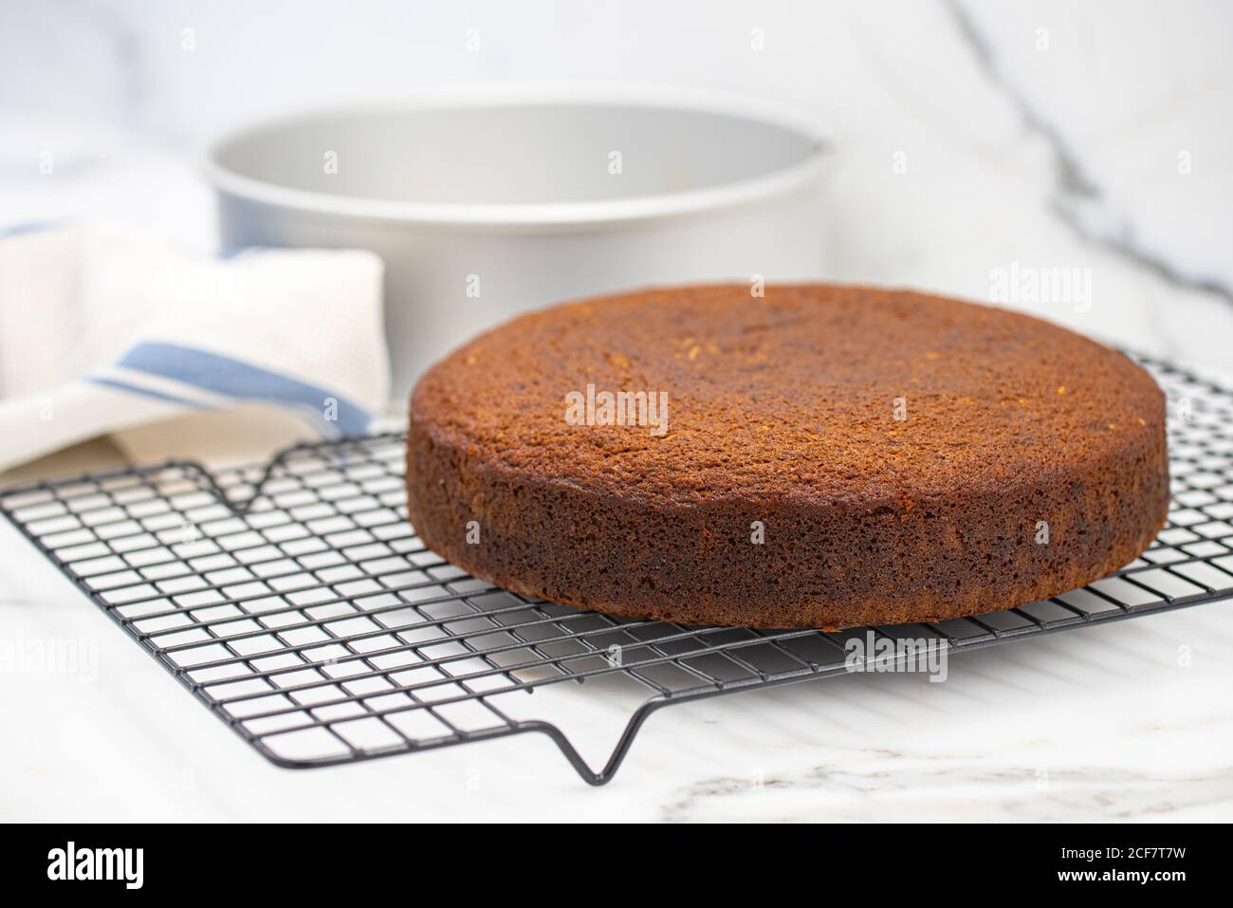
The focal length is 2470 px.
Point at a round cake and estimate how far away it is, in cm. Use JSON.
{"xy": [783, 458], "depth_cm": 68.7}
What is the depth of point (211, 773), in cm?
66.8
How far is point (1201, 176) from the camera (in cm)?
99.3
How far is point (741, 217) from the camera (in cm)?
92.0
